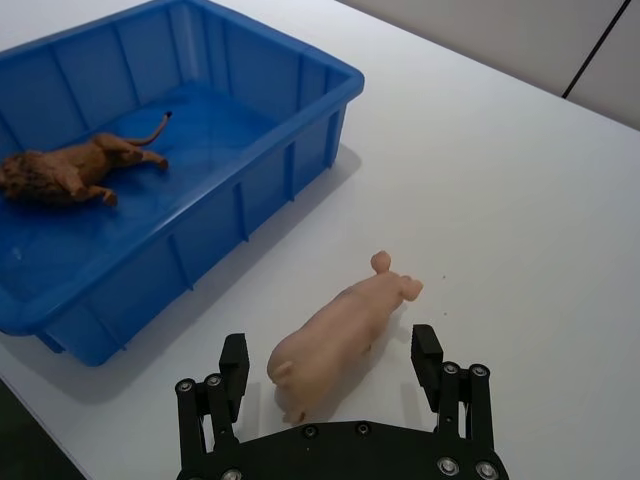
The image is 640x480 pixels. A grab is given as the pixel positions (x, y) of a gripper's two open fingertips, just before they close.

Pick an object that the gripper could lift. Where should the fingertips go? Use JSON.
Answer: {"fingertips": [[307, 308], [379, 374]]}

